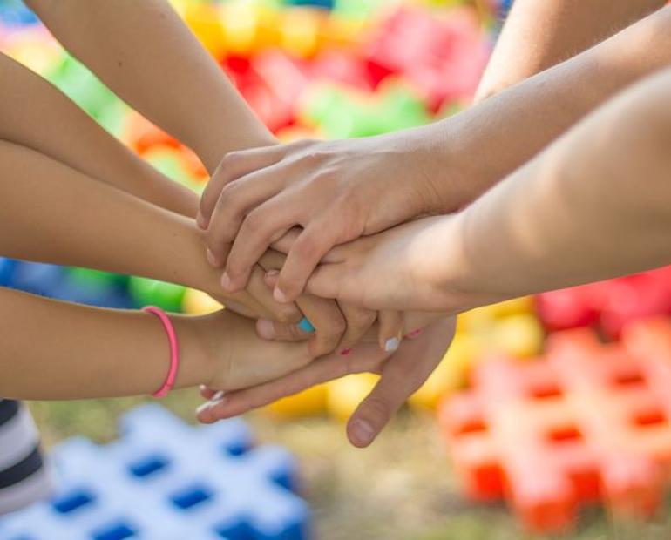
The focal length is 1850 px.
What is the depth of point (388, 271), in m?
1.040
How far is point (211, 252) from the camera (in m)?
1.114
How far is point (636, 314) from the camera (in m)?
1.492
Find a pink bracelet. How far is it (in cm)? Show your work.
Location: (172, 350)
Endpoints: (161, 309), (169, 391)
Span in the image = sqrt((169 - 161)^2 + (391 - 309)^2) = 82 px
Physical span: about 5.0 cm
Depth = focal length * physical span / span in the image = 1850 * 5.0 / 82 = 112.8 cm
